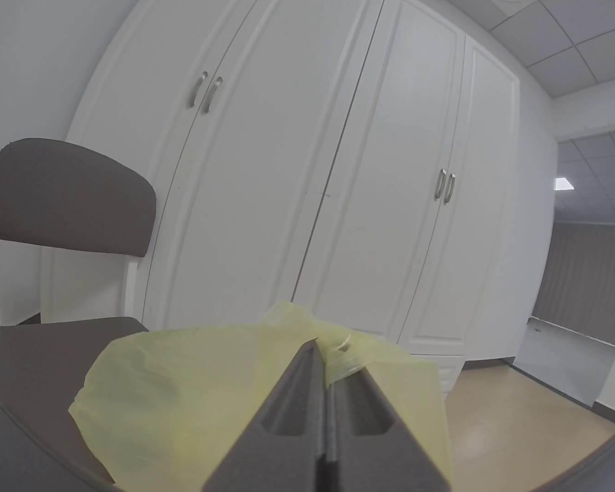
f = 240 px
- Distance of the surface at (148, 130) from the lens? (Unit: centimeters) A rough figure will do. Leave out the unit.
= 53
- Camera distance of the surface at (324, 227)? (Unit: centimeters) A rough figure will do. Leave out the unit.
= 66
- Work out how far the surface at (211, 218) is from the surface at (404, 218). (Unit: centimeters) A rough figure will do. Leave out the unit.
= 56
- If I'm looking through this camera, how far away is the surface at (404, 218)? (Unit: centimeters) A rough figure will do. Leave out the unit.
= 70
